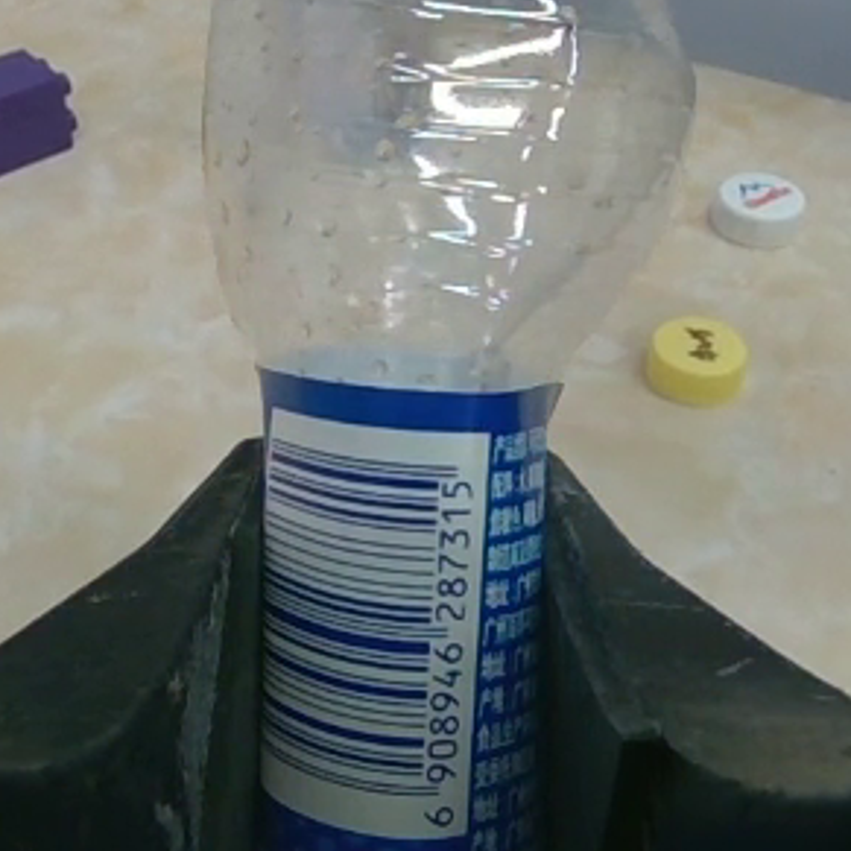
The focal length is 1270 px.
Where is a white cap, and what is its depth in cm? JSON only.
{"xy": [761, 206], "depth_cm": 45.0}
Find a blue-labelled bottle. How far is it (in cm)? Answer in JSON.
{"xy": [451, 86], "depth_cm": 10.6}
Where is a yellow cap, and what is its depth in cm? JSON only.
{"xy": [700, 352], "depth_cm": 38.7}
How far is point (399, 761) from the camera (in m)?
0.098
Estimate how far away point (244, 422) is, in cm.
37.6
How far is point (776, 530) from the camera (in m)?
0.344
